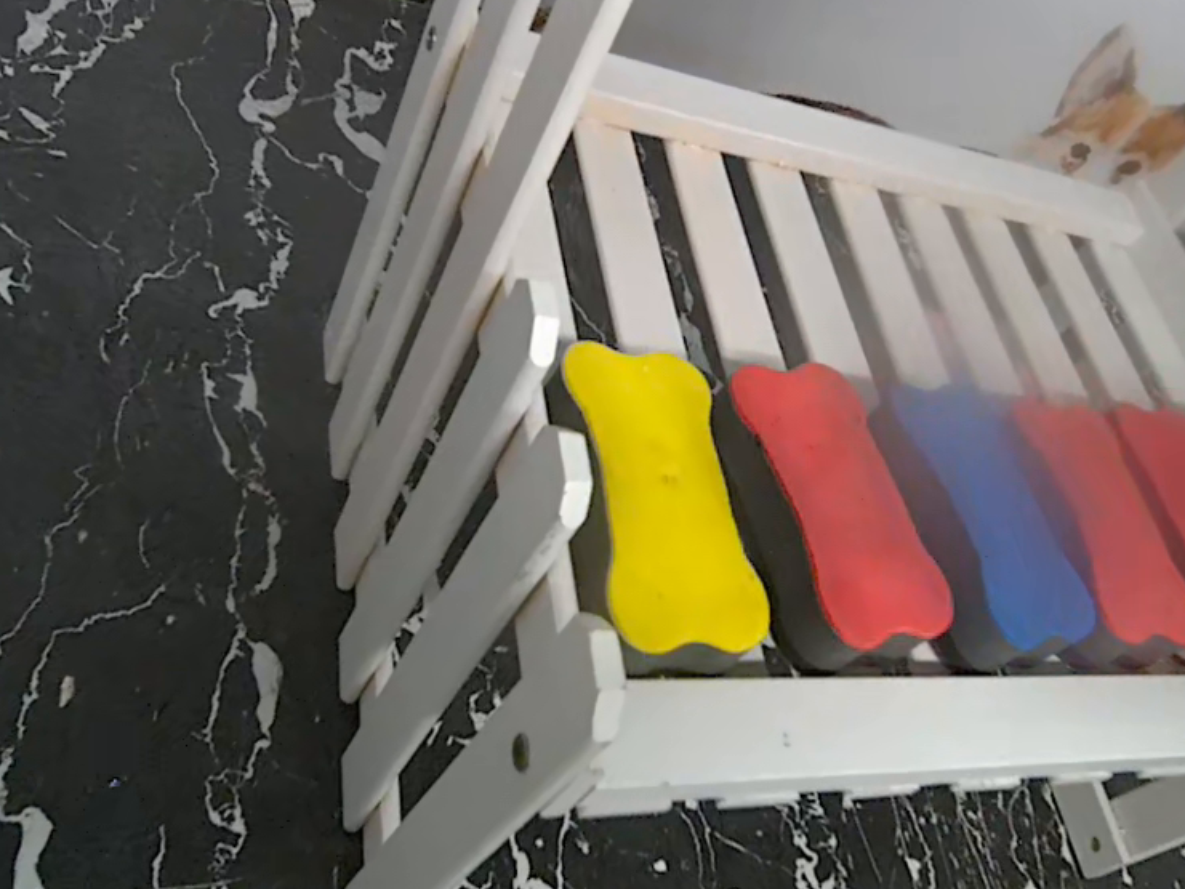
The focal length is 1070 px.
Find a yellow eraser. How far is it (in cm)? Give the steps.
Pixel: (689, 596)
Edges: (642, 354), (692, 646)
Size in pixels = √((692 - 642)² + (646 - 354)²) = 296 px
Real size ≈ 6.6 cm
Distance = focal length × real size / size in pixels = 1070 × 6.6 / 296 = 23.9 cm
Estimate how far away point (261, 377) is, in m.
0.383
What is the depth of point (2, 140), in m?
0.392
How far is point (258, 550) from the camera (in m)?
0.347
